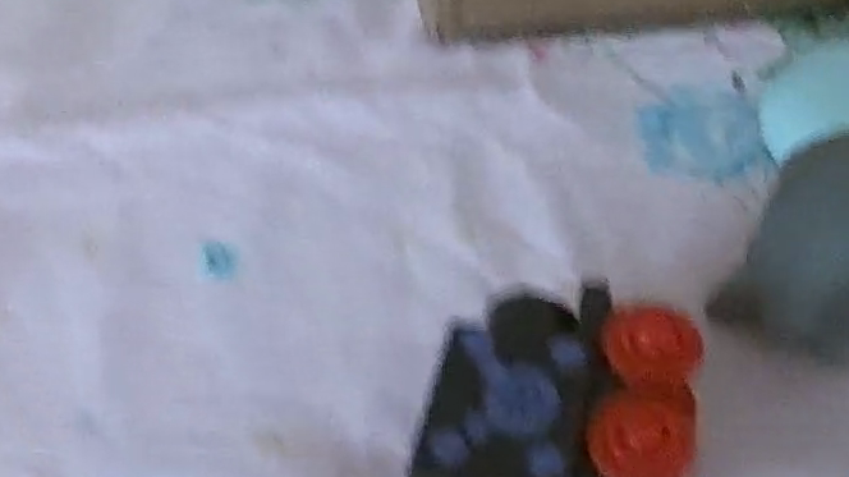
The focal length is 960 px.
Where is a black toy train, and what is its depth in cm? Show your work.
Pixel: (559, 434)
Edge pixels: (428, 404), (696, 433)
Span in the image = √((696 - 428)² + (433 - 404)²) = 270 px
Physical span ≈ 4.8 cm
Depth = focal length · physical span / span in the image = 960 · 4.8 / 270 = 17.1 cm
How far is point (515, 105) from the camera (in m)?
0.254
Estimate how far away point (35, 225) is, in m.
0.240
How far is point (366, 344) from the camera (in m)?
0.213
